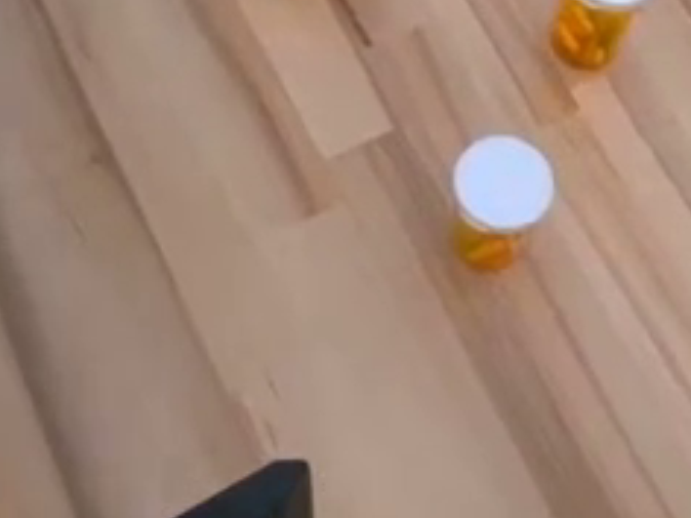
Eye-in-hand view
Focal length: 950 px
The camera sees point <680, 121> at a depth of 50.8 centimeters.
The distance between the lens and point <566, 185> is 49.5 centimeters.
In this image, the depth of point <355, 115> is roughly 51.3 centimeters.
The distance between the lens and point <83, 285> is 48.3 centimeters.
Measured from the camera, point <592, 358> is 46.1 centimeters away.
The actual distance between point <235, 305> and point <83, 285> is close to 7.4 centimeters.
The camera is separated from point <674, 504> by 43.4 centimeters.
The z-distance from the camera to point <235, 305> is 47.7 centimeters.
